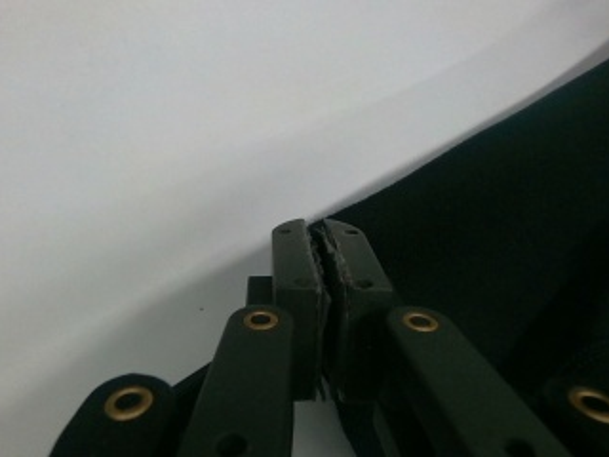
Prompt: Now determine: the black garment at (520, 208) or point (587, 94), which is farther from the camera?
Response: point (587, 94)

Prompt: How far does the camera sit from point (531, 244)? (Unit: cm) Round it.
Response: 20 cm

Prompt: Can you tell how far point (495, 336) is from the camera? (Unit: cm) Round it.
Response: 17 cm

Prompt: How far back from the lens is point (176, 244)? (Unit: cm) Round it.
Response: 16 cm

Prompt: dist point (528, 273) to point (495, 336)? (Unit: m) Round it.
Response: 0.04 m

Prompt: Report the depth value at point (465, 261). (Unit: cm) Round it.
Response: 18 cm

